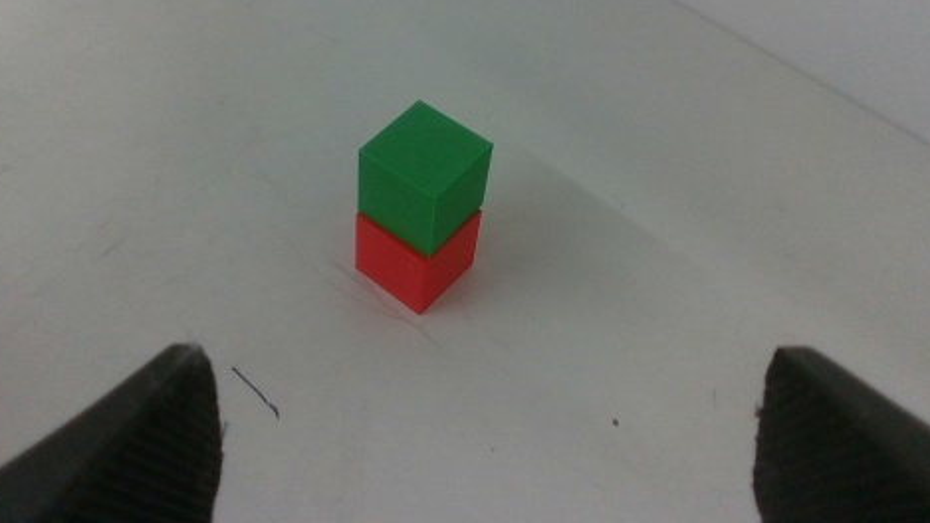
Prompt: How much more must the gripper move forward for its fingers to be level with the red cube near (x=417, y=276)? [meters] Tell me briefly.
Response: 0.336 metres more.

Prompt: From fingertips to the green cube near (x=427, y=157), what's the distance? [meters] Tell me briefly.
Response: Approximately 0.334 metres.

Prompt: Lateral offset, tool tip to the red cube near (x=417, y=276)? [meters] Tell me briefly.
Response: It comes to 0.021 metres left.

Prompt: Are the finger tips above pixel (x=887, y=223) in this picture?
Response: No.

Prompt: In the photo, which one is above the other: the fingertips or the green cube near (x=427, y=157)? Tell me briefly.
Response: In the photo, the green cube near (x=427, y=157) is above the fingertips.

